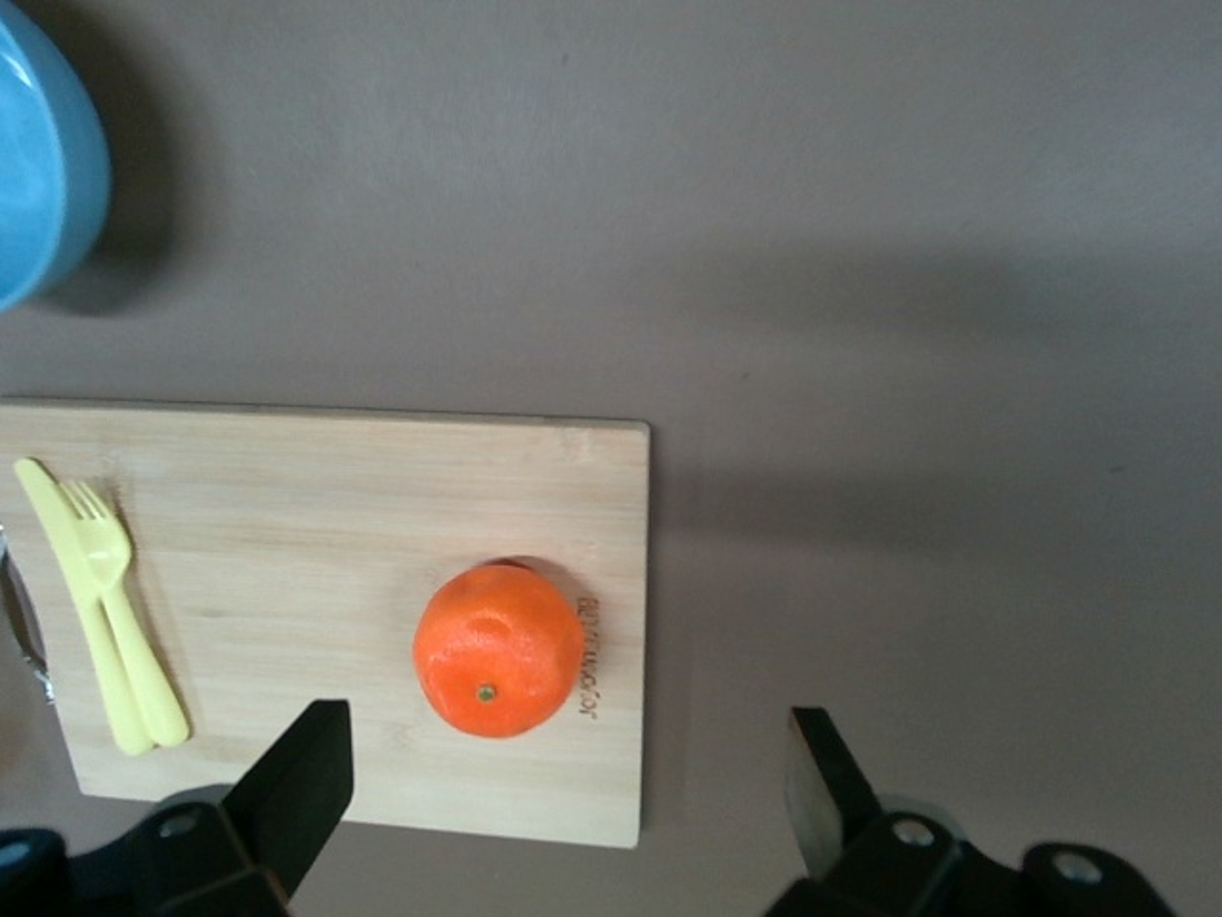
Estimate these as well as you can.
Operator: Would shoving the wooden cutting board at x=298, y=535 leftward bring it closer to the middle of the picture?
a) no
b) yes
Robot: a
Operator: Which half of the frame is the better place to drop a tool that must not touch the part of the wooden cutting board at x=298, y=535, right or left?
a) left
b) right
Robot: b
